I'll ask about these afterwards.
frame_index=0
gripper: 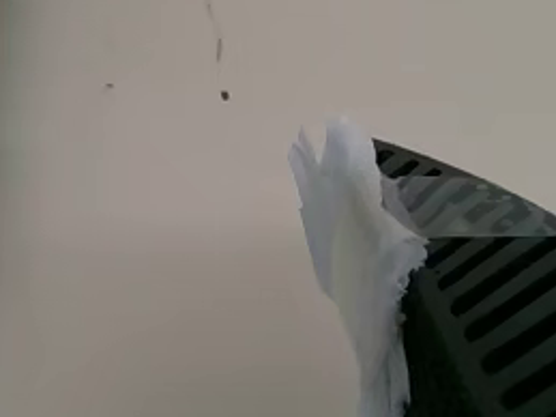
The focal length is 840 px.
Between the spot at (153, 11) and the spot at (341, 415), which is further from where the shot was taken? the spot at (153, 11)
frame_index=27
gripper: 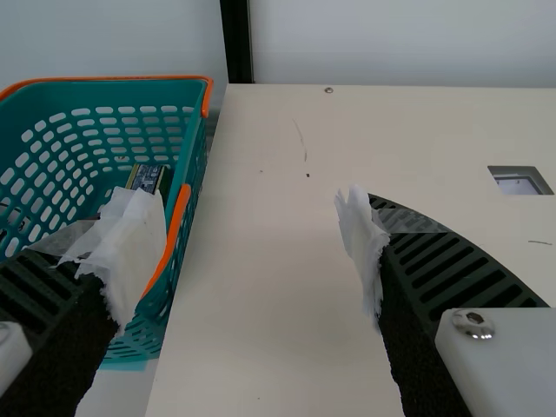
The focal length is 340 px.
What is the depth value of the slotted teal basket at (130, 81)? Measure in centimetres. approx. 50.4 cm
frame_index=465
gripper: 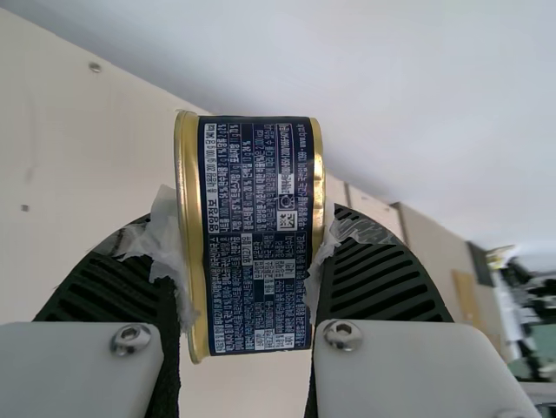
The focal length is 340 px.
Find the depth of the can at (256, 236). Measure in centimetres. approx. 10.9 cm
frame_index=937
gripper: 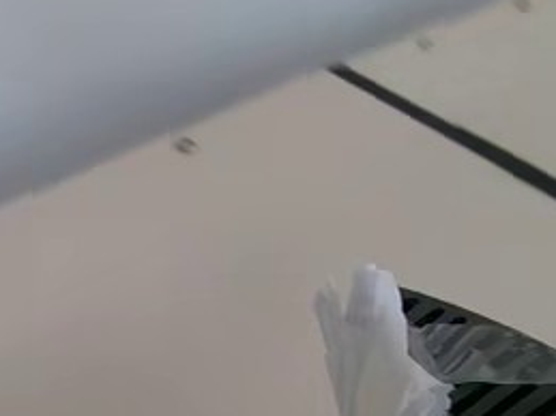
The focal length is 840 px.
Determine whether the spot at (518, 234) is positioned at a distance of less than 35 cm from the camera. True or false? false
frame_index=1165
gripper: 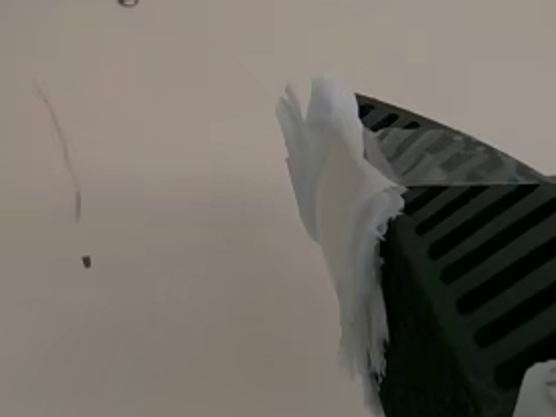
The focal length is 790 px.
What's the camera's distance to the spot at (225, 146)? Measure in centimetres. approx. 43.3 cm
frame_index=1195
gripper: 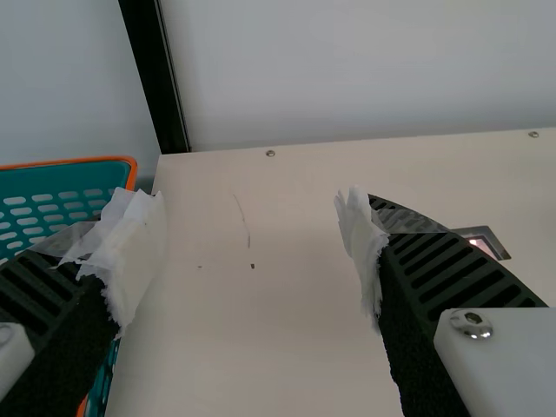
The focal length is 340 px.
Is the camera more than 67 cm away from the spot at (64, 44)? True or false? false
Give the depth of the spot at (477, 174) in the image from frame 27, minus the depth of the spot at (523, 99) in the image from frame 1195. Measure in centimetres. -14.8 cm
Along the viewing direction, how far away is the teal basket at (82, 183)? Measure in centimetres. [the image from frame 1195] approx. 45.4 cm
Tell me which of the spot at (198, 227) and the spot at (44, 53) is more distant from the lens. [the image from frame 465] the spot at (44, 53)
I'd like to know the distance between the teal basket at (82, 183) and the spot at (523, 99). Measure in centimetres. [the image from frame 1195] approx. 71.3 cm
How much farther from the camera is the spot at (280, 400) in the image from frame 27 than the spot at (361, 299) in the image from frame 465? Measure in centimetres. 17.8 cm
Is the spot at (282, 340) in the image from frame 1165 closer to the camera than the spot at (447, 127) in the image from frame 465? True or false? true
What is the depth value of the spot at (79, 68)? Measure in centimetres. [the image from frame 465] approx. 42.0 cm
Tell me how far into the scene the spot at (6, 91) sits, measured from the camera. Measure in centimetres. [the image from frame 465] approx. 35.3 cm
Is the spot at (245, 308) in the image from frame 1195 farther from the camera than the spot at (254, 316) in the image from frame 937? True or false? false
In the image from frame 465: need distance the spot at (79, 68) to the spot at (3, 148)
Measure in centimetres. approx. 14.3 cm
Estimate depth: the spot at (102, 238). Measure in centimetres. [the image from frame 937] approx. 52.6 cm
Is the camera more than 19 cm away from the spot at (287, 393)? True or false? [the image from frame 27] true
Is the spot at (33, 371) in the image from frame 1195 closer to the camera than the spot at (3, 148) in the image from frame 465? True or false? true
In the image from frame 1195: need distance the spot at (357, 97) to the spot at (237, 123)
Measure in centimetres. approx. 19.9 cm
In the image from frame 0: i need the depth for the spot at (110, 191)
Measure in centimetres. approx. 38.0 cm
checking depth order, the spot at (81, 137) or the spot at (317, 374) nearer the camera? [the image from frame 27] the spot at (317, 374)
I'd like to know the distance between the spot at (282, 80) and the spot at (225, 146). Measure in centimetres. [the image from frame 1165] approx. 6.5 cm
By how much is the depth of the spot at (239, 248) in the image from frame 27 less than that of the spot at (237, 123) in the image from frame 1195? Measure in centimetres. 20.0 cm
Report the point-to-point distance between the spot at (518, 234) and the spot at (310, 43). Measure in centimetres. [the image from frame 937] approx. 24.9 cm
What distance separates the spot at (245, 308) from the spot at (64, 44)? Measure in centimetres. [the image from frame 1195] approx. 42.3 cm
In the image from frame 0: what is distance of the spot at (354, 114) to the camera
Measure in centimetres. approx. 42.7 cm
